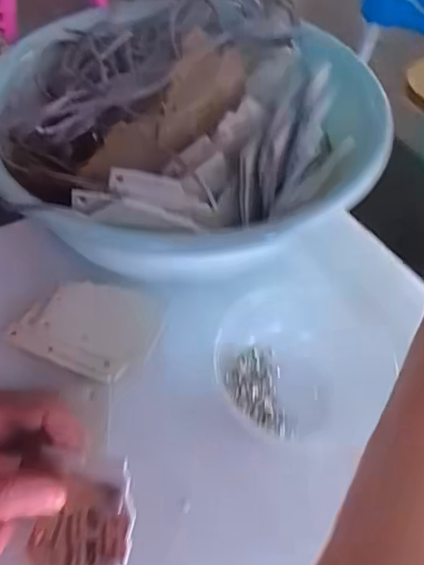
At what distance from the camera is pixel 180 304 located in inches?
14.67

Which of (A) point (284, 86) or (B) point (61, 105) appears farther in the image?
(A) point (284, 86)

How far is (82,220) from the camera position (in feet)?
1.025

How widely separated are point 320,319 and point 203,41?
214 mm

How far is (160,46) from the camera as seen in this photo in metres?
0.453

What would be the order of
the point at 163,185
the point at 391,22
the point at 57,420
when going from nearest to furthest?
the point at 57,420
the point at 163,185
the point at 391,22

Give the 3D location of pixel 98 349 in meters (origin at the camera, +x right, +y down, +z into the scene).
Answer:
(-0.079, 0.046, 0.354)

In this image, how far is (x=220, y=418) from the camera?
331 mm

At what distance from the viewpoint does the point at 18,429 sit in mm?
266

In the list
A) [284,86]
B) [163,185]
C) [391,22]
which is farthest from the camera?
[391,22]

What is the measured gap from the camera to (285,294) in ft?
1.208

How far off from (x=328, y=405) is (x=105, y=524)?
161 mm

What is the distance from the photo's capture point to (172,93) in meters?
0.368

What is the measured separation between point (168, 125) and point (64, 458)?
0.236 metres

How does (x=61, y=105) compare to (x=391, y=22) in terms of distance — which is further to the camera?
(x=391, y=22)

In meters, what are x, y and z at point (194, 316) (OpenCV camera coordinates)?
(-0.012, 0.024, 0.367)

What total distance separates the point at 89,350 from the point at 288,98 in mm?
240

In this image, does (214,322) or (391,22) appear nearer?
(214,322)

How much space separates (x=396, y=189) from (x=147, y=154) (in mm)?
311

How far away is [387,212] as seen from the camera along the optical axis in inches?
22.30

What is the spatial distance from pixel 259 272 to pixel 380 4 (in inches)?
37.56

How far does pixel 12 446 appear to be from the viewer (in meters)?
0.269

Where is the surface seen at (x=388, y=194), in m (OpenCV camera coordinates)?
(0.181, -0.091, 0.553)
